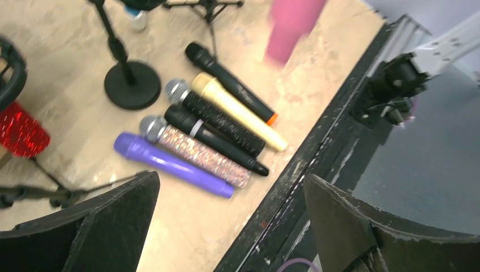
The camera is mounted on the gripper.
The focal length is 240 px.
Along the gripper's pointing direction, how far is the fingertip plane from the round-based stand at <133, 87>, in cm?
32 cm or so.
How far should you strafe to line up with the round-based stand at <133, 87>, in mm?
213 mm to the left to line up with the round-based stand at <133, 87>.
